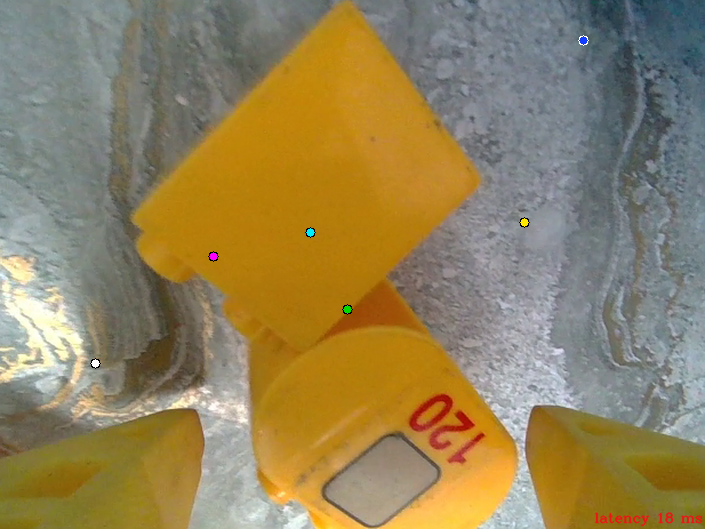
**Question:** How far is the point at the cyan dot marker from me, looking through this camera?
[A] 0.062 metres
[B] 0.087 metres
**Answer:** [A]

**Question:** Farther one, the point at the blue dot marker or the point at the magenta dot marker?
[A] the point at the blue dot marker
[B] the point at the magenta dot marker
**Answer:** [A]

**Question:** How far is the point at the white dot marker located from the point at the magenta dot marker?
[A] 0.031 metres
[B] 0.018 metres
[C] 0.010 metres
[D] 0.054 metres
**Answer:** [D]

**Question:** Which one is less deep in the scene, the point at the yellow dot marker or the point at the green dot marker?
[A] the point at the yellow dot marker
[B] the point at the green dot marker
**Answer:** [B]

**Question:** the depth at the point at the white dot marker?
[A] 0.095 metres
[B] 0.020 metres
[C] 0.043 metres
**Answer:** [A]

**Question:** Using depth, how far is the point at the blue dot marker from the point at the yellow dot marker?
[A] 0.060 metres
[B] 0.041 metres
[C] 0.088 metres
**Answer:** [B]

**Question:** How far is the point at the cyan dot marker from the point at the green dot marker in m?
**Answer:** 0.014 metres.

